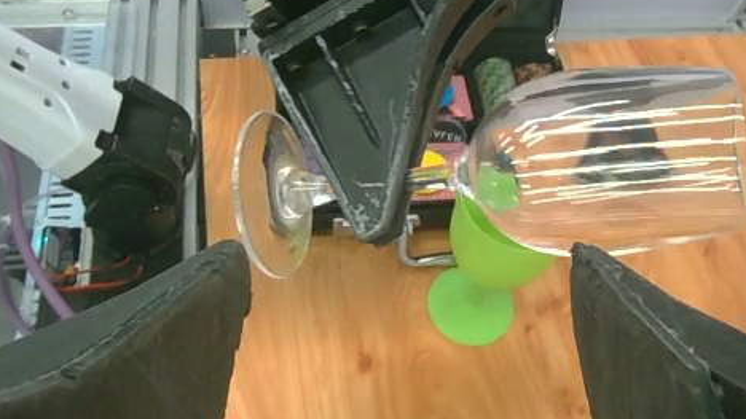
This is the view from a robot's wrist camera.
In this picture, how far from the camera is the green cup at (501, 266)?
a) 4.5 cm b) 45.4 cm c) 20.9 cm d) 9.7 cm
b
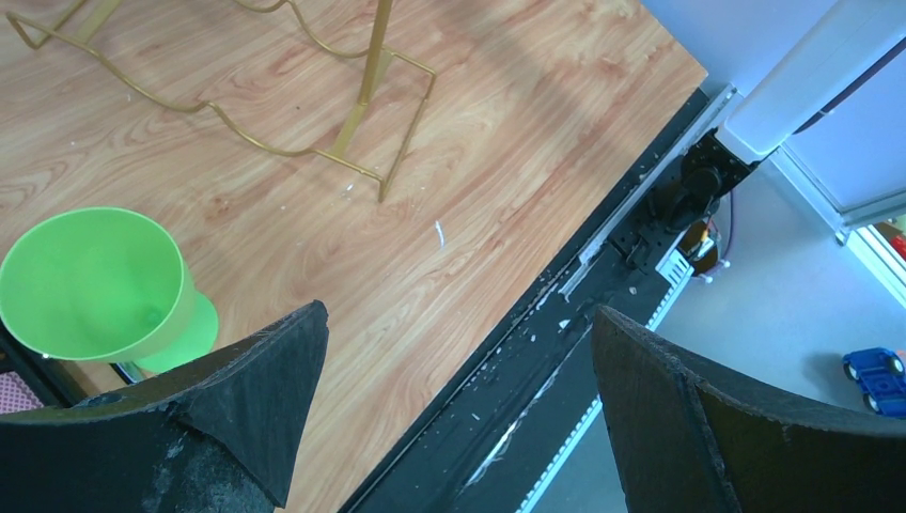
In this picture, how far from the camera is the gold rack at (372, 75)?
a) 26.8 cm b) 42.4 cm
b
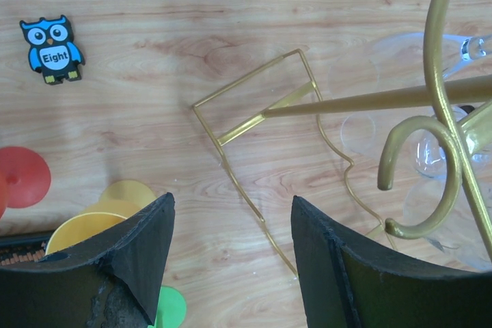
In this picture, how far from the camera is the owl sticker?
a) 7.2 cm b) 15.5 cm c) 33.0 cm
c
